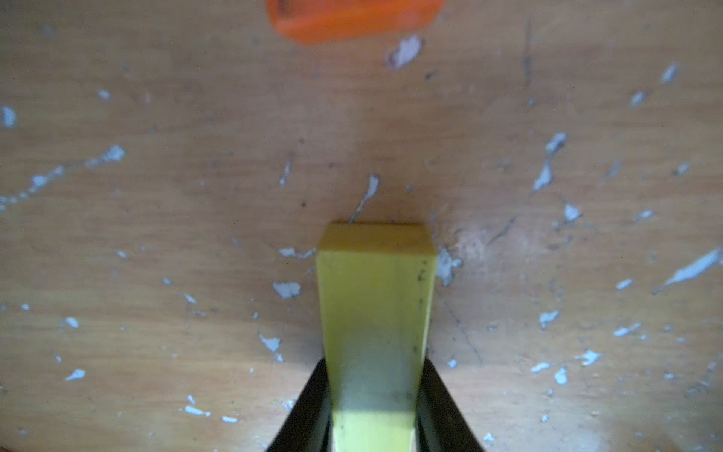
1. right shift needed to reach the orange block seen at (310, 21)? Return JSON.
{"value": false}
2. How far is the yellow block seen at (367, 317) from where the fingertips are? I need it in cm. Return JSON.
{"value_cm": 3.9}
